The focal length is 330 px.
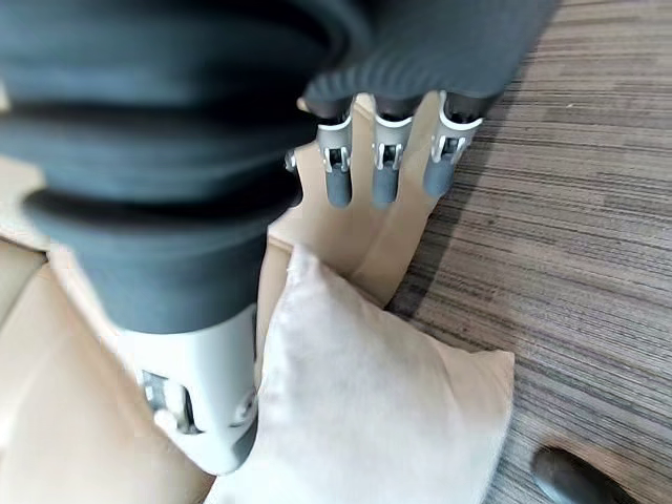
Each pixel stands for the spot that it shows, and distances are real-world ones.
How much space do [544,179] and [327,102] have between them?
65.0 cm

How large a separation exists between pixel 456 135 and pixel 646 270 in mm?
552

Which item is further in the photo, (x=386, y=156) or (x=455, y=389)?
(x=455, y=389)

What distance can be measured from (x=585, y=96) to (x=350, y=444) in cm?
71.7

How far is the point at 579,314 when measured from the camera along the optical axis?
509mm

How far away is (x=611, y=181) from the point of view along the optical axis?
53.9 centimetres

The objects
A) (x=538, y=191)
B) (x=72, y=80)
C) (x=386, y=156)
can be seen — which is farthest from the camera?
(x=538, y=191)

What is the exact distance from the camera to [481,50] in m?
0.068

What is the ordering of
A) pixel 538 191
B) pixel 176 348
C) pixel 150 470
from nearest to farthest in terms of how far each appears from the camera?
pixel 176 348
pixel 150 470
pixel 538 191

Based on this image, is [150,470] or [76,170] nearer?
[76,170]

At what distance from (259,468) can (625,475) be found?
1.583 feet

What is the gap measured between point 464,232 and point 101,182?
662mm

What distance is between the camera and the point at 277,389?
30.4 centimetres

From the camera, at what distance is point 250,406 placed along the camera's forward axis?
96 mm

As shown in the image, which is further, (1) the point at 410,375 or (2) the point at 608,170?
(2) the point at 608,170

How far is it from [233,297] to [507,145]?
73.2 cm

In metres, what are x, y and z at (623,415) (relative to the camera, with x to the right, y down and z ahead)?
(0.412, 0.200, 0.448)

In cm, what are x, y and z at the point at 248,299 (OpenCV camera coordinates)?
(-1.6, 0.7, 7.2)

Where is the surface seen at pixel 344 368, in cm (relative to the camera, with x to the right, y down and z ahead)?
(2.3, 9.5, 31.5)

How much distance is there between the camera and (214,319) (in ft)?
0.217

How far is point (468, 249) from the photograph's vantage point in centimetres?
61.8

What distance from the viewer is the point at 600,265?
1.687 ft

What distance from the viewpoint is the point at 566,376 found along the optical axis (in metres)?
0.493
